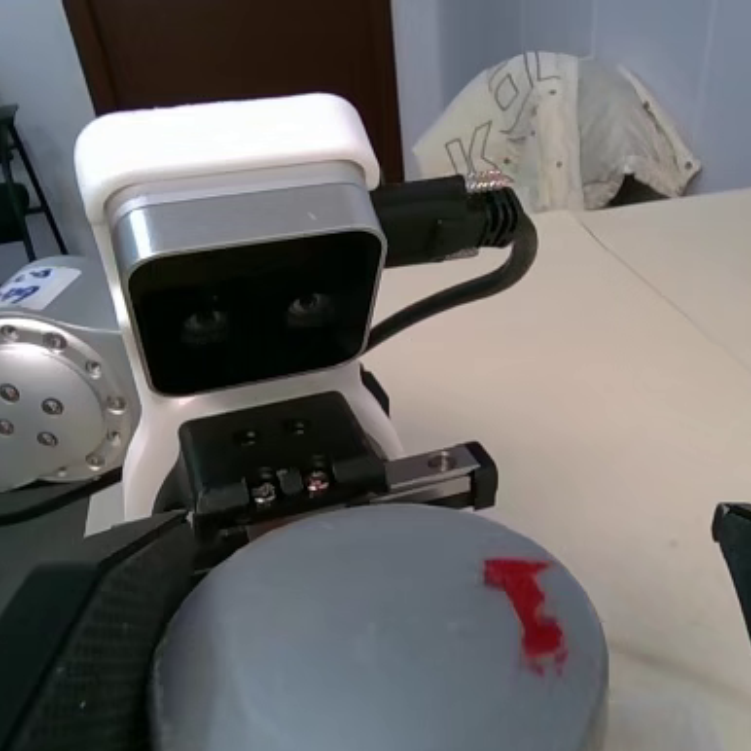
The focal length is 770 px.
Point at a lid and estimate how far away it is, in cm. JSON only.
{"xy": [374, 709], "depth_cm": 7.3}
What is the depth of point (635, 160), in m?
1.136
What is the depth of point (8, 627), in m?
0.067
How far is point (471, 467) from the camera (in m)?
0.157
